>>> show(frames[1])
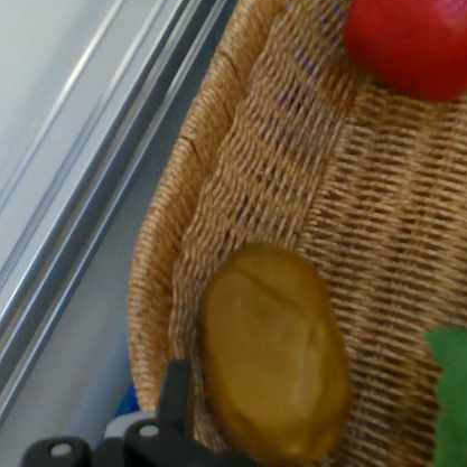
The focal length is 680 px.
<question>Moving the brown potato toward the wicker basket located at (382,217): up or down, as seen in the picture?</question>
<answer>up</answer>
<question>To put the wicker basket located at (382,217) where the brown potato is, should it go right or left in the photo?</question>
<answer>left</answer>
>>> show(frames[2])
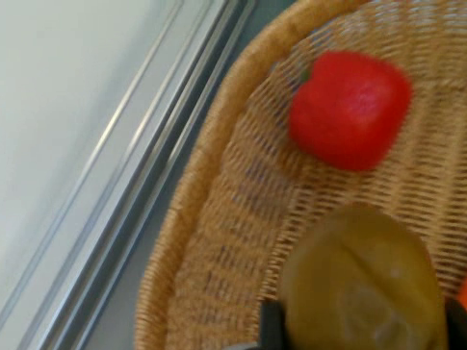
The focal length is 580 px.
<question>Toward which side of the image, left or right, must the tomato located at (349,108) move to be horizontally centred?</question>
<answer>left</answer>
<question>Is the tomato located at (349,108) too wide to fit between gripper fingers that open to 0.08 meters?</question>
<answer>No</answer>
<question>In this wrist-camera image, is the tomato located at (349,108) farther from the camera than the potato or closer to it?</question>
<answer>farther</answer>
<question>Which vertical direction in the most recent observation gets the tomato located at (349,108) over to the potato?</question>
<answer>down</answer>
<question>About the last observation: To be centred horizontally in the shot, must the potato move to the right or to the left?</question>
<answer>left</answer>
